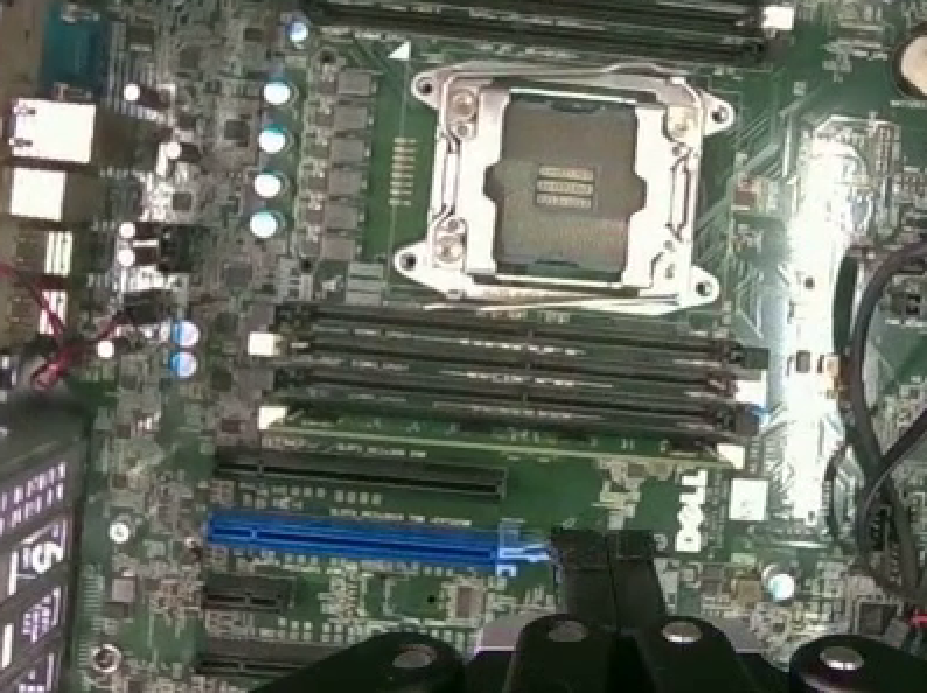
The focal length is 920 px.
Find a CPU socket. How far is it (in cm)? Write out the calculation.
Pixel: (566, 166)
Endpoints: (432, 179), (698, 192)
Span in pixels = √((698 − 432)² + (192 − 179)²) = 266 px
Actual span ≈ 8.5 cm
Depth = focal length × actual span / span in pixels = 920 × 8.5 / 266 = 29.4 cm
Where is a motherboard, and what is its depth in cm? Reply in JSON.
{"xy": [493, 190], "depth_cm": 29.3}
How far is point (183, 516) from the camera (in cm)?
29.2
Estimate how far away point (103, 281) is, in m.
0.29
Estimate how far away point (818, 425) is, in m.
0.30
